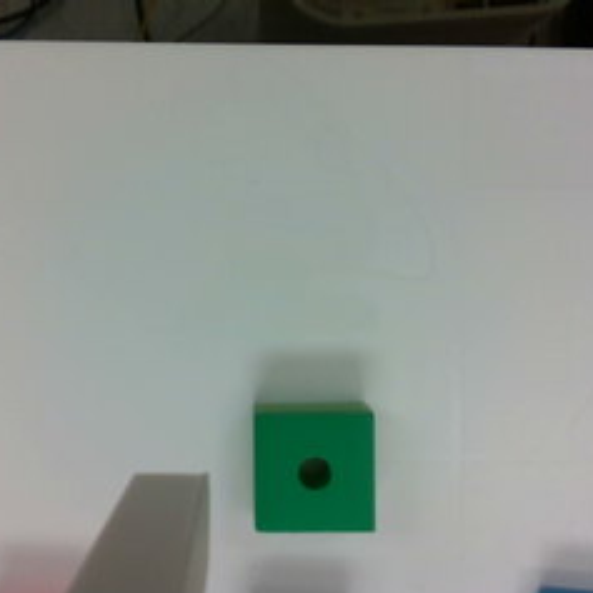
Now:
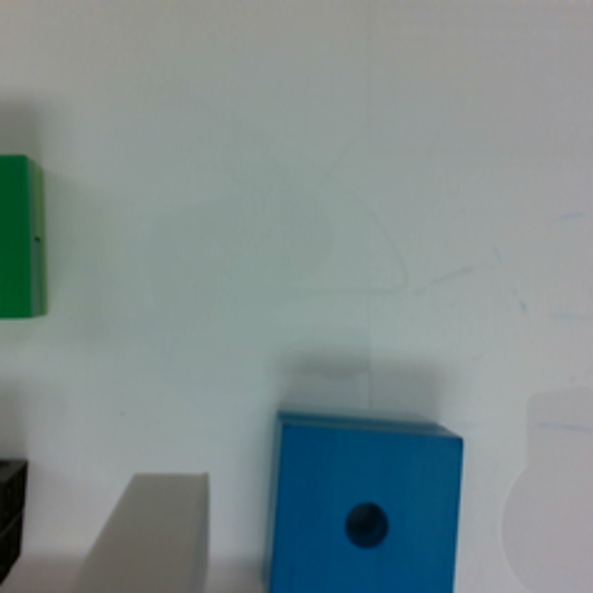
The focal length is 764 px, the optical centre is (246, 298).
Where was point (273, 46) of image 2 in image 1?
[543, 308]
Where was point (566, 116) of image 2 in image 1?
out of view
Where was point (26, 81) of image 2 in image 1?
[354, 338]
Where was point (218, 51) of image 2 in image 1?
[500, 313]
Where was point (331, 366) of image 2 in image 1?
[585, 554]
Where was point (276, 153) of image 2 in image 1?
[544, 390]
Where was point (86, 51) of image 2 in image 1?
[399, 315]
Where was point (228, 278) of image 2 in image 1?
[506, 486]
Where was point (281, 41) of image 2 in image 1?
[549, 304]
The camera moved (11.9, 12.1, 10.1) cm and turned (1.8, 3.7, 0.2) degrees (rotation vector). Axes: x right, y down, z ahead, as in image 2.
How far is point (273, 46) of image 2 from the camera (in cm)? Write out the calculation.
Match in image 1: (543, 308)
Lens distortion: small
With the camera's turn undone = (543, 308) rotated by (-1.8, -3.7, -0.2) degrees = (488, 331)
Parallax in y = 331 - 46 = 285 px
Pixels from centre = 331 - 298 = 33 px
Depth = (focal length * move down - pixels from centre * move ahead) / parallax = (764 * 12.1 - 33 * 10.1) / 285 = (9244.4 - 333.3) / 285 = 8911.1 / 285 = 31.3 cm
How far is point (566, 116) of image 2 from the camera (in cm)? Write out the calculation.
Match in image 1: out of view, so can't triangulate
Depth ~ 32.2 cm
